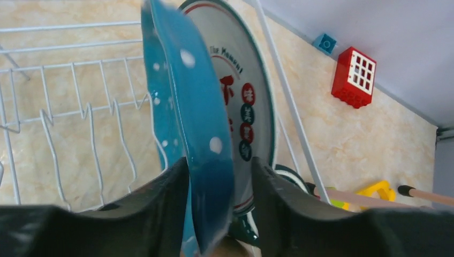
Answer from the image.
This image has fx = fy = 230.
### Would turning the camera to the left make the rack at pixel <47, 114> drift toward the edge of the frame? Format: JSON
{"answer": "no"}

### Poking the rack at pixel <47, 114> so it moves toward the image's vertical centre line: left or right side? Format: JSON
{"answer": "left"}

